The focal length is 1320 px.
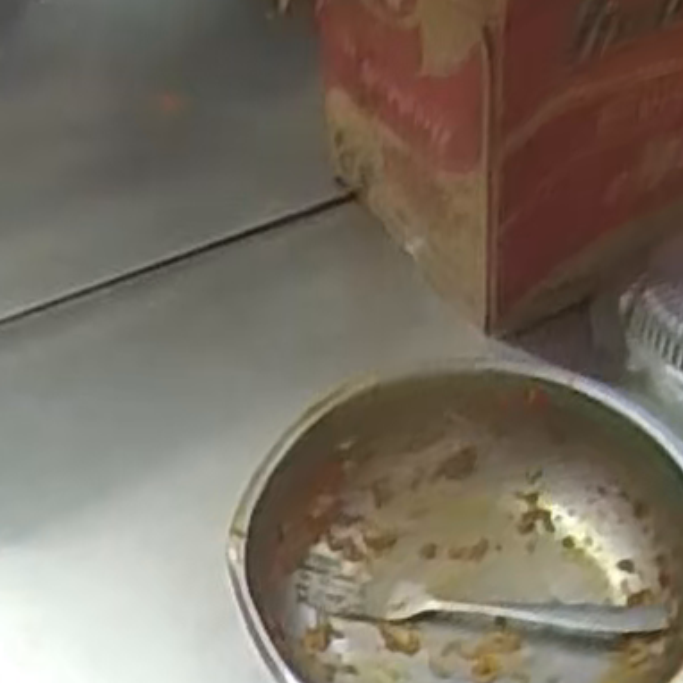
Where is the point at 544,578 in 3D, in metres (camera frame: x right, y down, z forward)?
(0.102, 0.119, 0.655)

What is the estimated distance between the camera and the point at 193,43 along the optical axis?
1129mm

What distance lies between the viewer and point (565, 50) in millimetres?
681

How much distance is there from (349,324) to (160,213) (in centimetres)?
24.0

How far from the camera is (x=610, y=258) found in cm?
79.0

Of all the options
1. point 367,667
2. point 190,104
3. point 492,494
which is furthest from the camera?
point 190,104

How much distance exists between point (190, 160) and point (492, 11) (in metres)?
0.491

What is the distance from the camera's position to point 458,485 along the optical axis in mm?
692

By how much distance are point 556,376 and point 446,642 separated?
0.145 meters

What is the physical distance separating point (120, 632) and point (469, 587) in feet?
0.591

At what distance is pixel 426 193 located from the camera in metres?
0.767

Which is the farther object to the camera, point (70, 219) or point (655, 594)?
point (70, 219)

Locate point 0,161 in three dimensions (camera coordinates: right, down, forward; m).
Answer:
(-0.282, -0.149, 1.138)

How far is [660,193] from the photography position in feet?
2.546

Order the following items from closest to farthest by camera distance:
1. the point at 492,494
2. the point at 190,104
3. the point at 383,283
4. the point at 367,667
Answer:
the point at 367,667 < the point at 492,494 < the point at 383,283 < the point at 190,104

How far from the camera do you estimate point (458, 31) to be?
0.690 m

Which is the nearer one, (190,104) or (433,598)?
(433,598)

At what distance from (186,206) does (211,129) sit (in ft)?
0.227

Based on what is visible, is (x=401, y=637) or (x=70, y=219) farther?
(x=70, y=219)

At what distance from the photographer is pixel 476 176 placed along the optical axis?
2.376 feet

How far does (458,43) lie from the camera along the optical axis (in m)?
0.695

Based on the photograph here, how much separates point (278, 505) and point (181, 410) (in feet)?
1.295

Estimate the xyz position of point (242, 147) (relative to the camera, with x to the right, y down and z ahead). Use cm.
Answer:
(-8.0, -15.7, 109.7)
